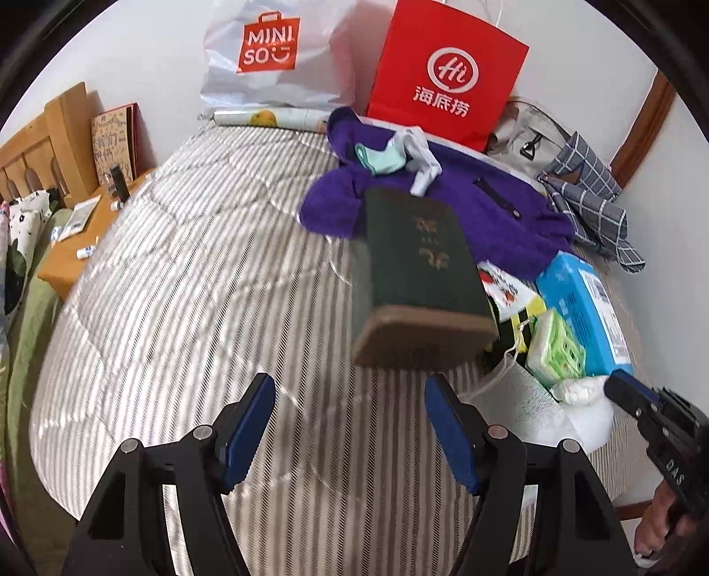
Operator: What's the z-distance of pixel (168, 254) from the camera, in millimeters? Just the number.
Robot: 199
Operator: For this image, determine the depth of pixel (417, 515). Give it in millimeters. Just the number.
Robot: 136
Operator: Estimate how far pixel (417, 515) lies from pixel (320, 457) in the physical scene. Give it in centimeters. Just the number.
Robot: 7.7
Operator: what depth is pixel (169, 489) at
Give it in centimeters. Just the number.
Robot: 11.2
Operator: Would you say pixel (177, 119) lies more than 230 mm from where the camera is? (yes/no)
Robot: Yes.
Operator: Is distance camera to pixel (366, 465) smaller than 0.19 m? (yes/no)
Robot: Yes.
